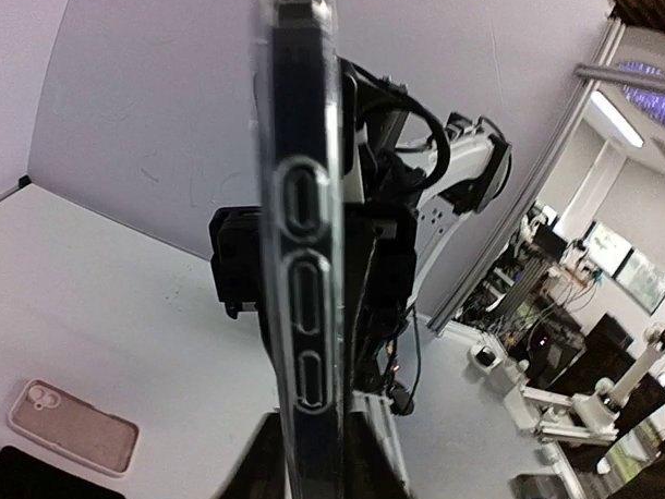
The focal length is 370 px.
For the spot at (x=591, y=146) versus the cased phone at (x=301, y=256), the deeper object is the spot at (x=591, y=146).
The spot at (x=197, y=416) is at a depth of 43 cm.
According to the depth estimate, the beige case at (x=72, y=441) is 30 cm from the camera.
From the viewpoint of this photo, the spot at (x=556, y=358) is 160 cm away.
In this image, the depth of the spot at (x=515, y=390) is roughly 79 cm.
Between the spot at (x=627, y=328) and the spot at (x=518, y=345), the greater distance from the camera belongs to the spot at (x=627, y=328).
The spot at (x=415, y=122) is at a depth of 67 cm.
